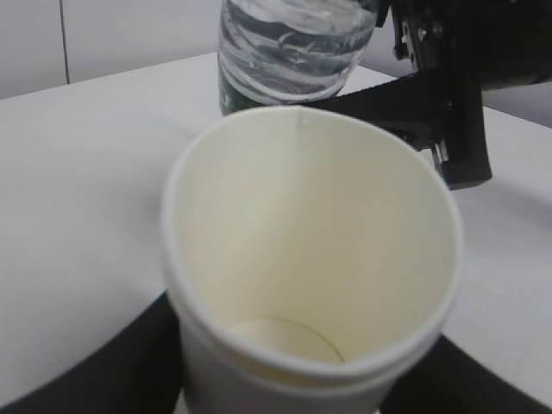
The depth of the point at x=368, y=74 is 62 cm.
In this image, the depth of the point at x=148, y=159 is roughly 31 cm.
As the crow flies, the point at x=379, y=273 to the point at x=117, y=398 is 7 cm.
Looking through the camera, the point at x=134, y=382 is about 7 cm away.
